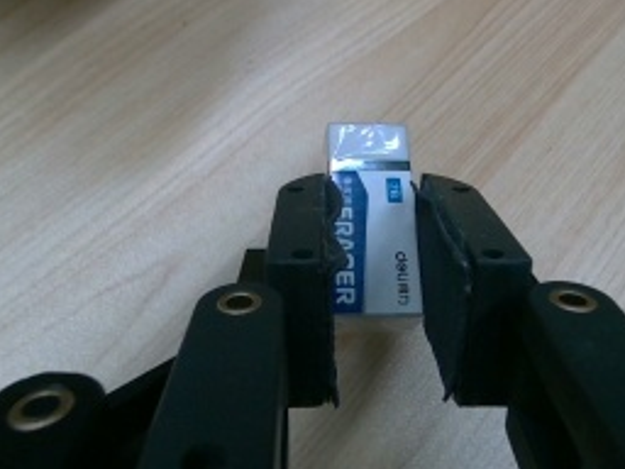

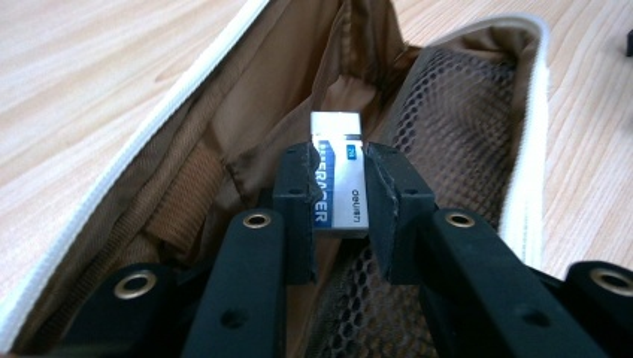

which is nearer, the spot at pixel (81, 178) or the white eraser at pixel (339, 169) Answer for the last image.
The white eraser at pixel (339, 169).
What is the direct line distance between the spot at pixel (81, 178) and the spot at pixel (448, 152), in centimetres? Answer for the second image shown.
18.3 cm.
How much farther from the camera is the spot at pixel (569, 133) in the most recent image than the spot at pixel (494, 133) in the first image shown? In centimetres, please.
7.2 cm.
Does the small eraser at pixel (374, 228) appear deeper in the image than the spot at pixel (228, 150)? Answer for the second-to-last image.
No.
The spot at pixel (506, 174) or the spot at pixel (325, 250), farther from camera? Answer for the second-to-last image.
The spot at pixel (506, 174).
